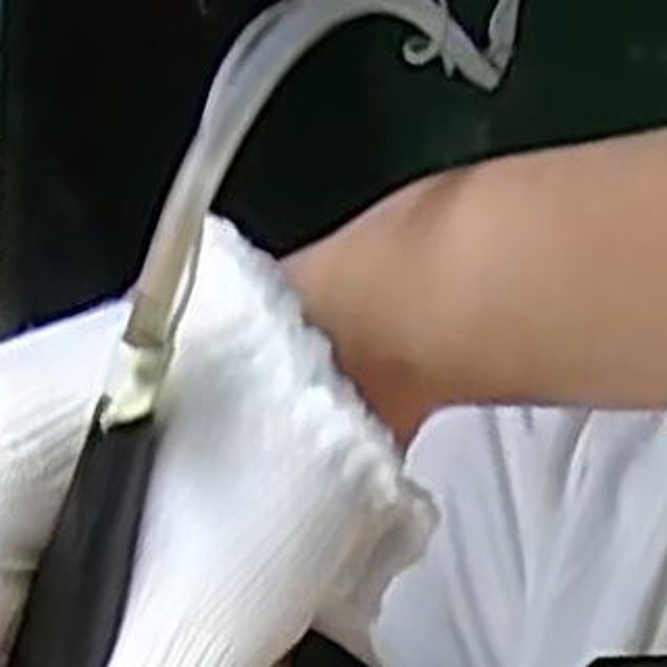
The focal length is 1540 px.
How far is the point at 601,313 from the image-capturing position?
30.4 cm

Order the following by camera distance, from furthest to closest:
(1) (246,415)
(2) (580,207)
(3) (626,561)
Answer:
(3) (626,561)
(2) (580,207)
(1) (246,415)

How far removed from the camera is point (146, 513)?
0.861 ft

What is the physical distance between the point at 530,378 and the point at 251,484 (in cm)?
7.4

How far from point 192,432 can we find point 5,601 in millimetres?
41

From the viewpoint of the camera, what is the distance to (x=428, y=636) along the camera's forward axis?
55.6 centimetres

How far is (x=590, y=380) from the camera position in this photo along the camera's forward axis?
31.5 centimetres

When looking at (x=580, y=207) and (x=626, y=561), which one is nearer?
(x=580, y=207)

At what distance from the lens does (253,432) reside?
0.259m

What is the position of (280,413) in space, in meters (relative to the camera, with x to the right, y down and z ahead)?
(-0.009, 0.013, 0.258)

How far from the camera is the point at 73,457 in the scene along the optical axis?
0.258 metres

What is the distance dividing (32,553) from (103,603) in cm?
1.5

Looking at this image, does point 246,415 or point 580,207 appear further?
point 580,207

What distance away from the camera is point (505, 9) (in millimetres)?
494

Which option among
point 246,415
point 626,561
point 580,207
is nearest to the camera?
point 246,415

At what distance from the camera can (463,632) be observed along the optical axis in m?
0.545

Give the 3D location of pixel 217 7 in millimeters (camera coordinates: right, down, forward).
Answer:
(-65, -183, 858)

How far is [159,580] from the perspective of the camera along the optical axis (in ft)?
0.862

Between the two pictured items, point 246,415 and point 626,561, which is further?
point 626,561

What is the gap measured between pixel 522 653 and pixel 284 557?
292mm

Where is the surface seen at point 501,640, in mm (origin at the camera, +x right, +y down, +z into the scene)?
(58, 107, 541)

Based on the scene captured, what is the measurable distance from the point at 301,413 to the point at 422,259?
0.046m

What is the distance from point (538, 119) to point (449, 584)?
939mm
